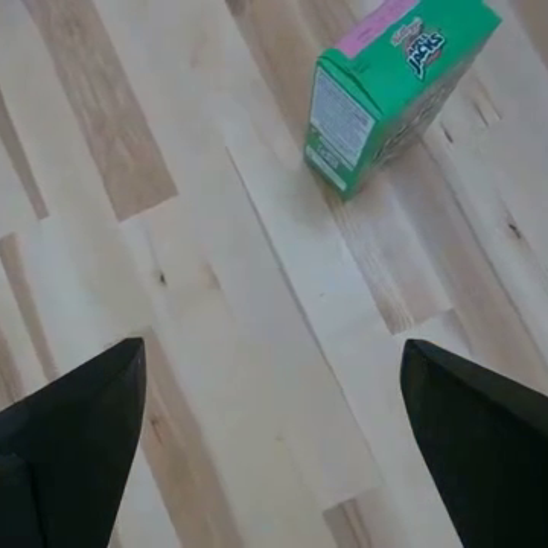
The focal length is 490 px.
Input: Along the approach vector, what's the offset from the TCP to the green cereal box seen at (388,73), in inches? A rough figure will do.
Output: 5 in
Input: Gripper pointing at the green cereal box seen at (388,73) with under 2 in of offset from its axis?
Output: No
